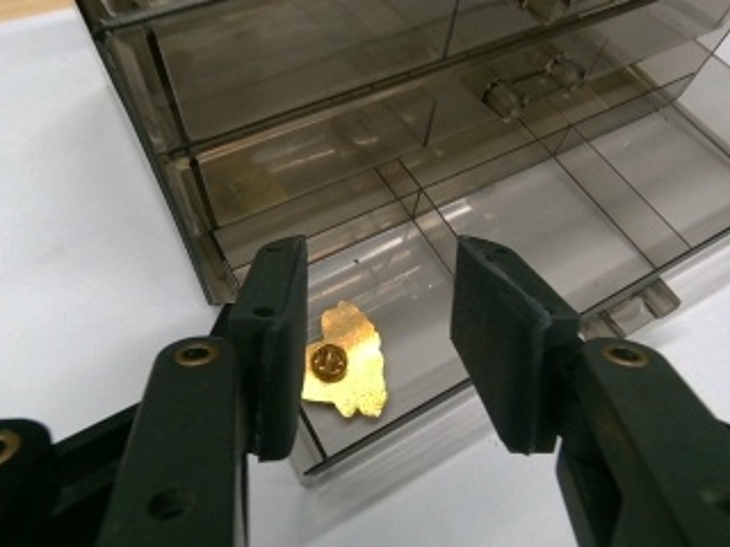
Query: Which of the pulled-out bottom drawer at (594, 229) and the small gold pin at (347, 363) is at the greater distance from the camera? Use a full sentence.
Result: Comparing how far the pulled-out bottom drawer at (594, 229) and the small gold pin at (347, 363) are from the camera, the farther is the pulled-out bottom drawer.
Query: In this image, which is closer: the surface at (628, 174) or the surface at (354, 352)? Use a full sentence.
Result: From the camera's viewpoint, the closer of the surface at (628, 174) and the surface at (354, 352) is the surface at (354, 352).
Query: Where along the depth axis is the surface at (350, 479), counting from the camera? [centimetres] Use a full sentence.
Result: Relative to the camera, the surface at (350, 479) sits at a depth of 14.5 cm.
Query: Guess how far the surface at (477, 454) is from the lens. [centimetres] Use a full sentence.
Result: The camera's distance to the surface at (477, 454) comes out to 15.1 cm.
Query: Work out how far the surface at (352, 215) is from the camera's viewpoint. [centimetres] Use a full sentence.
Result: The estimated depth of the surface at (352, 215) from the camera is 16.8 cm.
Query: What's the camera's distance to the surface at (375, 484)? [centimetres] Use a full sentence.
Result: The depth of the surface at (375, 484) is 14.4 cm.
